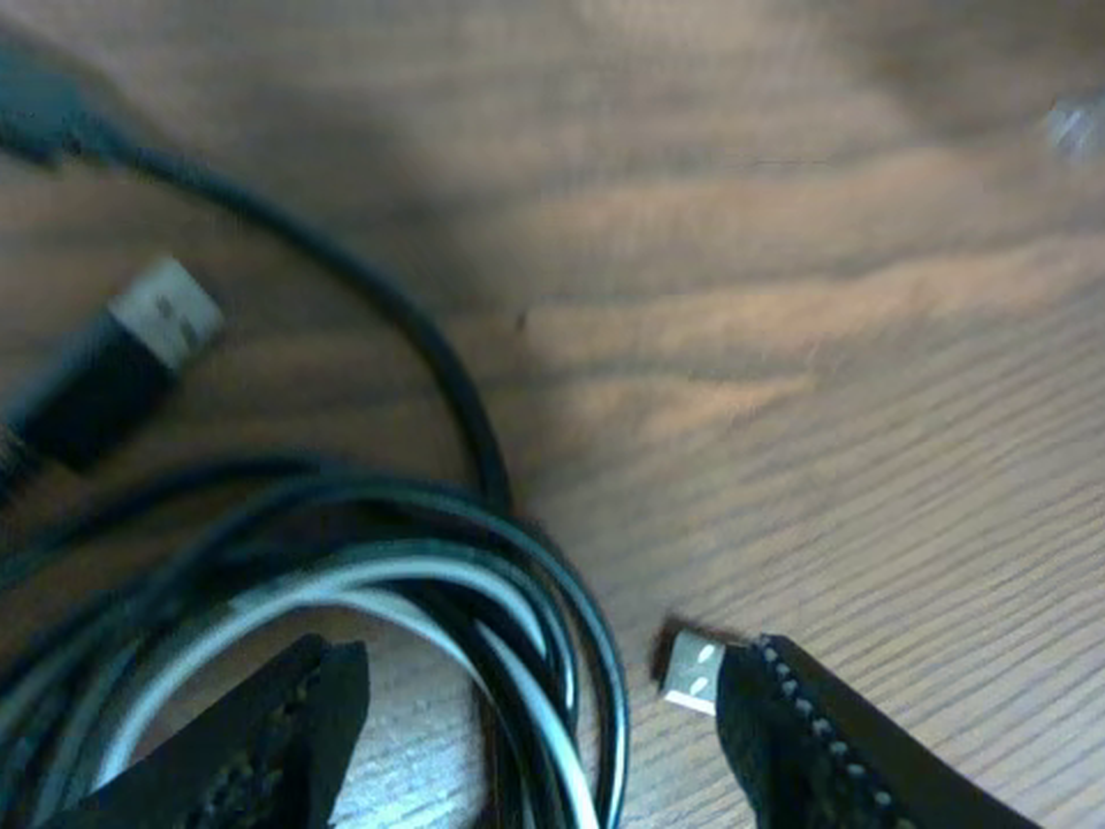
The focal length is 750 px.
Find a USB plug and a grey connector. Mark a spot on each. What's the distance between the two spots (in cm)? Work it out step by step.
USB plug: at (93, 399), depth ≈ 11.5 cm
Grey connector: at (696, 655), depth ≈ 14.5 cm
Offset across the image ≈ 11.1 cm
Depth offset = 14.5 - 11.5 = 3.0 cm
Total distance = sqrt(offset across the image^2 + depth offset^2) = sqrt(11.1^2 + 3.0^2) = 11.5 cm
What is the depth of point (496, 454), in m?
0.136
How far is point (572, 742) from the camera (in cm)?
13.0
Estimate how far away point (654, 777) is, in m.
0.140
